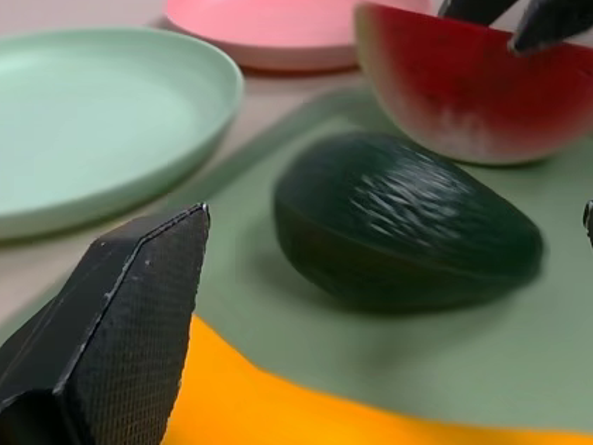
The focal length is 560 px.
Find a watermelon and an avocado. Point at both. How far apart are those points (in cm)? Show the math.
Watermelon: pixel (481, 103), depth ≈ 24.9 cm
Avocado: pixel (383, 223), depth ≈ 16.2 cm
Gap across the image ≈ 6.7 cm
Depth gap = 24.9 − 16.2 = 8.7 cm
Total distance = √(gap across the image² + depth gap²) = √(6.7² + 8.7²) = 11.0 cm
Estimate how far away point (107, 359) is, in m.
0.06
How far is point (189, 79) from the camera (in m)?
0.31
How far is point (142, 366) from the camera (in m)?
0.07
